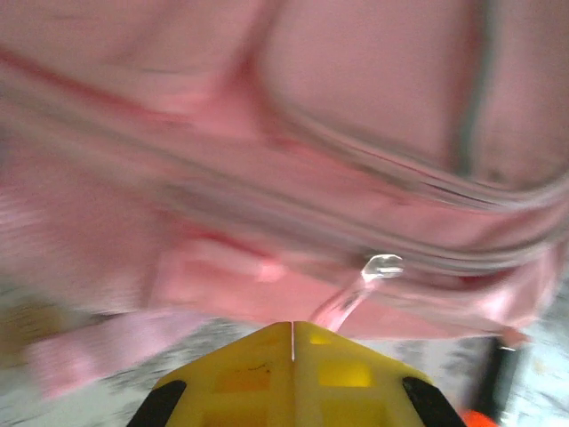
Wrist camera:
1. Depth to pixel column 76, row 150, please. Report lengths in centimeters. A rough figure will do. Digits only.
12
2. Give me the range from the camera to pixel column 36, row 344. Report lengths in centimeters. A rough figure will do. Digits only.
16
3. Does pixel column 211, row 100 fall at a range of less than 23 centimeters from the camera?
Yes.
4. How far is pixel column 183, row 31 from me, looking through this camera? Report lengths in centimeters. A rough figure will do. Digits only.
13
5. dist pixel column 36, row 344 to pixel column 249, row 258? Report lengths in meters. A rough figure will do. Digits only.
0.11
